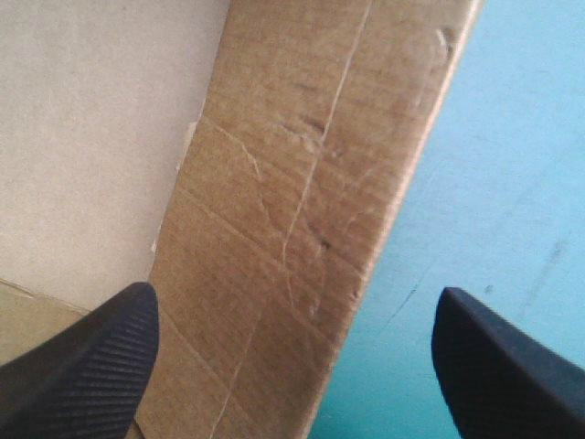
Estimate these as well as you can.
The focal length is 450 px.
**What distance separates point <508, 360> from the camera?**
3.4 inches

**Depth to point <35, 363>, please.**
3.1 inches

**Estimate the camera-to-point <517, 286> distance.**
9.1 inches

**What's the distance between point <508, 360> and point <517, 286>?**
6.5 inches

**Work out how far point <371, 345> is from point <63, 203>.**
6.7 inches

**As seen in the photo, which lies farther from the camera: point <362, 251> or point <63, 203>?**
Point <63, 203>

